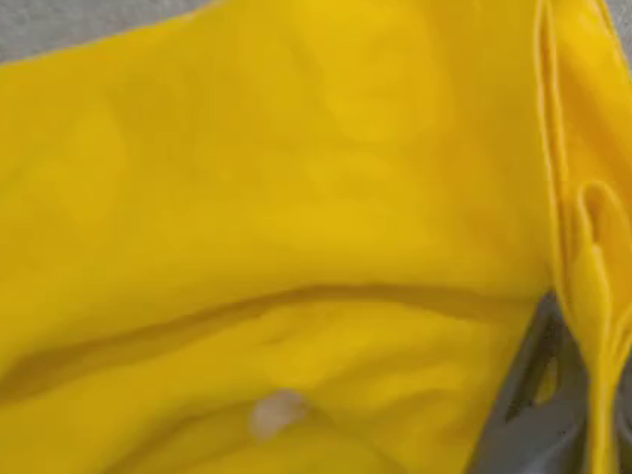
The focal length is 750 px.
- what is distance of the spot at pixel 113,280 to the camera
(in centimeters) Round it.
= 12
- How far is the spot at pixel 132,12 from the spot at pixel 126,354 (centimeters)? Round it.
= 6
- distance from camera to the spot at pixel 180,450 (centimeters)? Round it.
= 13
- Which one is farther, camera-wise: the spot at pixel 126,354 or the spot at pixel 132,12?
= spot at pixel 132,12
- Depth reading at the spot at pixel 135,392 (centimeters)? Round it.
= 13
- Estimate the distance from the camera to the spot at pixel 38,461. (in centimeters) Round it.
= 13
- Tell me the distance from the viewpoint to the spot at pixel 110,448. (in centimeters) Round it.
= 13
